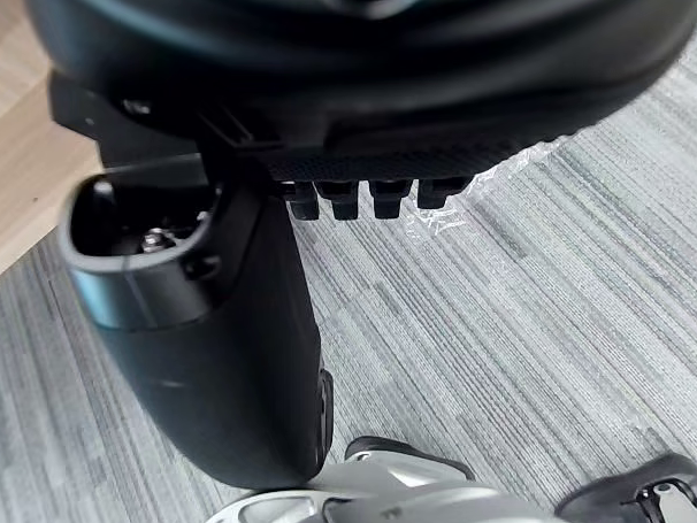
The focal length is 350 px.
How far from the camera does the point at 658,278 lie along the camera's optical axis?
1.542ft

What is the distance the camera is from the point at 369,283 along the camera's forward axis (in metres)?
0.577

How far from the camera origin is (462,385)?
50.4 cm

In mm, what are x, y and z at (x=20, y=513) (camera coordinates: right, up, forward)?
(-643, -494, 647)

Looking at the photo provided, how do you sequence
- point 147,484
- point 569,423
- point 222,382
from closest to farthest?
point 222,382 < point 569,423 < point 147,484

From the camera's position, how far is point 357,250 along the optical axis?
1.962 ft

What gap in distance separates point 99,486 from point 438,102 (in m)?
0.850

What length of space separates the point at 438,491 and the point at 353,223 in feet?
1.625

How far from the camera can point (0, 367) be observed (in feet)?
2.466

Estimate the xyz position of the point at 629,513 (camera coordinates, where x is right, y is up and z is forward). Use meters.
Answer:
(0.352, -0.315, 0.420)

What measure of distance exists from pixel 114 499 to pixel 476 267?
74.3 centimetres

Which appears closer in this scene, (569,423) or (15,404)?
(569,423)

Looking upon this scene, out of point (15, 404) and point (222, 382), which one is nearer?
point (222, 382)

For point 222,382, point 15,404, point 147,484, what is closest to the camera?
point 222,382

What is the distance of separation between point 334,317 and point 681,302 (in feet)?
1.588

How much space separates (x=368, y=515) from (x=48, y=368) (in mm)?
869

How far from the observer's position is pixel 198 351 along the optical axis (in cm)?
5.7

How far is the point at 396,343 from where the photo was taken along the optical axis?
0.542 metres

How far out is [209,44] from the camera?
0.138ft

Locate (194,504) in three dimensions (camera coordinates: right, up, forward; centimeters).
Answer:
(-25.3, -40.0, 56.5)

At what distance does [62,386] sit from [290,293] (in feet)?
2.868

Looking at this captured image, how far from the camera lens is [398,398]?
0.521 meters

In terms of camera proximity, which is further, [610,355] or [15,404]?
[15,404]
